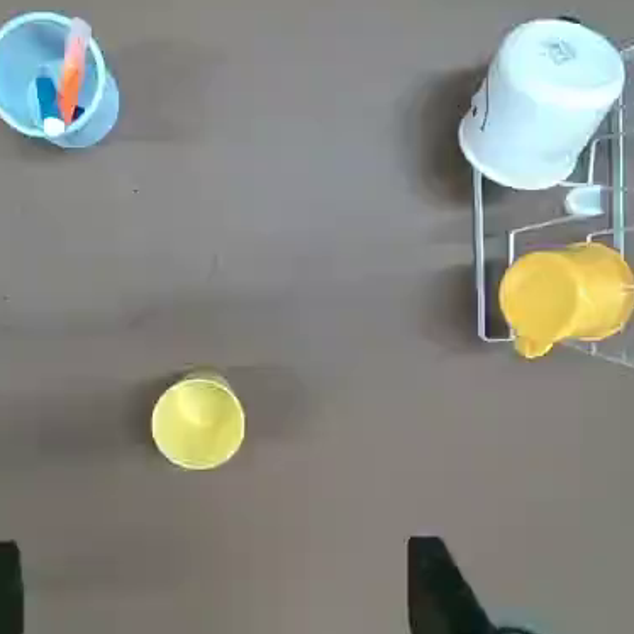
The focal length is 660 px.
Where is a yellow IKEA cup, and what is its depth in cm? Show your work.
Position in the image: (572, 292)
Opposite edges: (504, 313), (633, 277)
Apparent size = √((633 - 504)² + (313 - 277)²) = 134 px
True size ≈ 9.8 cm
Depth = focal length × true size / apparent size = 660 × 9.8 / 134 = 48.3 cm
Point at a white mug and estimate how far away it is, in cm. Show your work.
Position in the image: (553, 80)
Opposite edges: (486, 73), (592, 134)
Apparent size = √((592 - 486)² + (134 - 73)²) = 122 px
True size ≈ 8.6 cm
Depth = focal length × true size / apparent size = 660 × 8.6 / 122 = 46.5 cm
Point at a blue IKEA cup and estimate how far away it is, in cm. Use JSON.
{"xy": [26, 50], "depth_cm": 51.1}
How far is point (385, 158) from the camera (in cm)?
59.5
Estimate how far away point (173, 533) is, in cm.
63.7
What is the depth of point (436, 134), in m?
0.593
